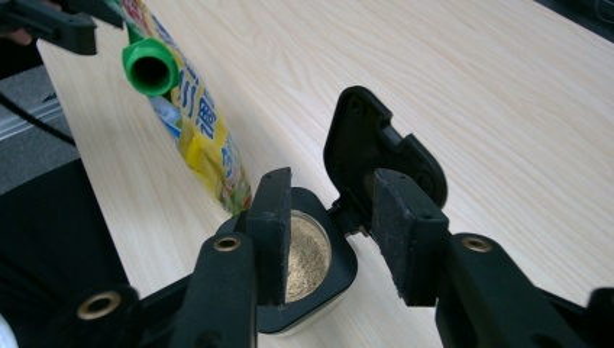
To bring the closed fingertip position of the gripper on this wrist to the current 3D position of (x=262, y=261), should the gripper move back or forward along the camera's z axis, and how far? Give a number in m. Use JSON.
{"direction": "back", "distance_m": 0.037}

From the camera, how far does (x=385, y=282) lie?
0.847 feet

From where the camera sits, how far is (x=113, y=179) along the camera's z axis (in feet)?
1.028

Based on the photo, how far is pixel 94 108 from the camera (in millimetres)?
360

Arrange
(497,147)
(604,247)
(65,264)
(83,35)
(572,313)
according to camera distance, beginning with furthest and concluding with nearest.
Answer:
(65,264) → (497,147) → (604,247) → (83,35) → (572,313)

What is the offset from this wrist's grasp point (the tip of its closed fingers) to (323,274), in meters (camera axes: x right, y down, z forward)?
(0.001, 0.052, 0.071)

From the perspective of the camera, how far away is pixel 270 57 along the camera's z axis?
39.2 cm

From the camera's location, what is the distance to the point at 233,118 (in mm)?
346

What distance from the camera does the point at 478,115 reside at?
1.116 feet

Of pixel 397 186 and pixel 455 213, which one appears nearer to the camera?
pixel 397 186

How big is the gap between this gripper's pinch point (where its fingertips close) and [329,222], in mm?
87

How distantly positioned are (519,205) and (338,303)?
0.624ft

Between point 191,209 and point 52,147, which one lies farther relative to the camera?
point 52,147

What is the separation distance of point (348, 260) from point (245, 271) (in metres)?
0.134

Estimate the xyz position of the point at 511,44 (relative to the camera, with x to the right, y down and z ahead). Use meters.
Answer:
(0.259, -0.163, 0.394)

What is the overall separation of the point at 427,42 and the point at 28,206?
0.547m

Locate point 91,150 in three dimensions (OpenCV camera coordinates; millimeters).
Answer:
(-227, -25, 331)

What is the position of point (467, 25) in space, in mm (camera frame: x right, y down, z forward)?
(212, -196, 414)

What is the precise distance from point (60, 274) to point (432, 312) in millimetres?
401

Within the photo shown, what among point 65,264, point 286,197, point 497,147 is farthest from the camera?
point 65,264

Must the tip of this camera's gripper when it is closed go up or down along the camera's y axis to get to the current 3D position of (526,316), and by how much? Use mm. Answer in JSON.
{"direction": "down", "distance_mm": 17}

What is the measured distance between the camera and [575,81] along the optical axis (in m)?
0.361

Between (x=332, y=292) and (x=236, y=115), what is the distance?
0.234m

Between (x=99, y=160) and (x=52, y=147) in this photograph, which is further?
(x=52, y=147)

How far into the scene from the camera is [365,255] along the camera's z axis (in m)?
0.269

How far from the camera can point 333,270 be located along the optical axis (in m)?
0.183

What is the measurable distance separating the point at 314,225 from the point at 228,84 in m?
0.242
